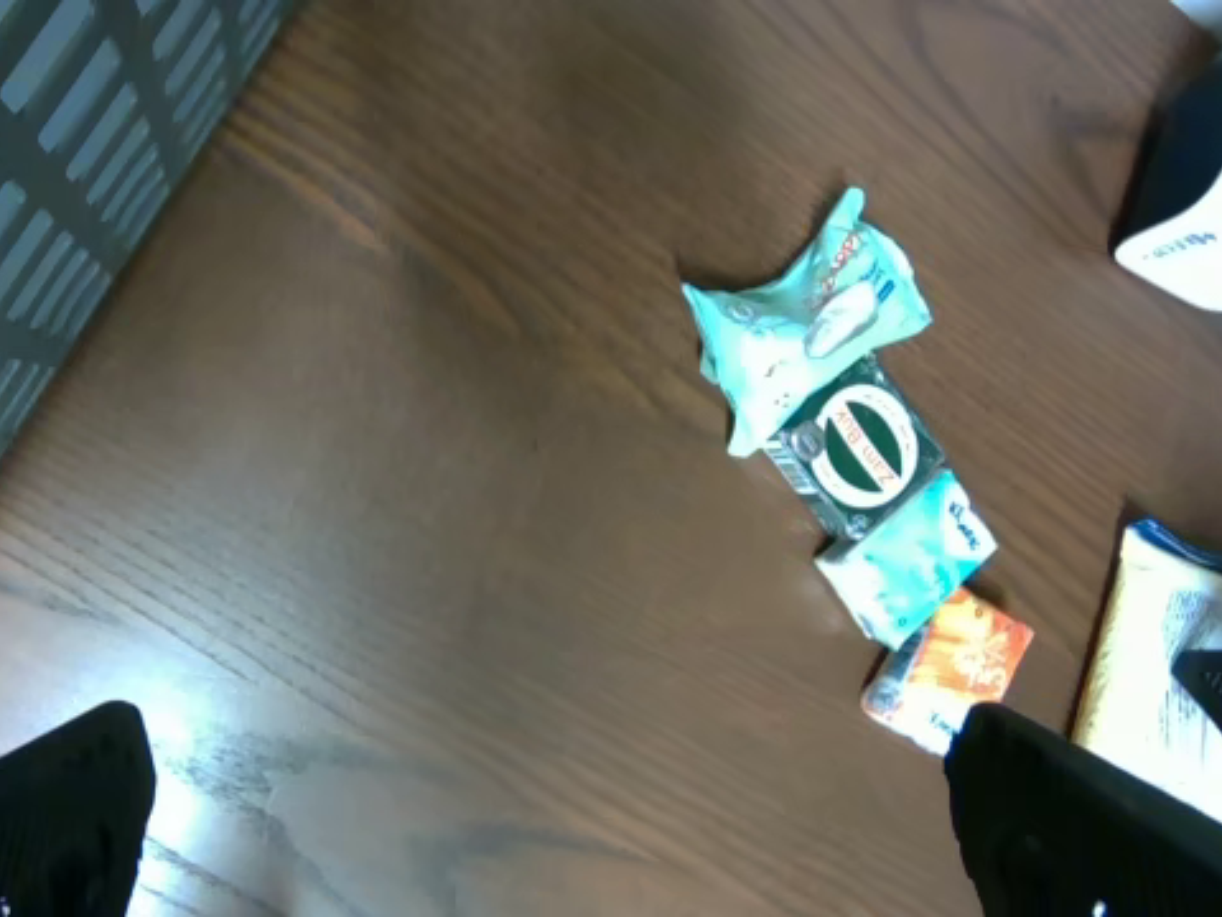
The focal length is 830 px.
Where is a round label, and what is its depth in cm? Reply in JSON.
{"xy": [869, 459], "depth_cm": 37.6}
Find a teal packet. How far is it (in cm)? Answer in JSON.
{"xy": [787, 332], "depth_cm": 35.5}
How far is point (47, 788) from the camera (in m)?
0.079
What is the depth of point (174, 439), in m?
0.329
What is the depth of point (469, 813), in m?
0.358
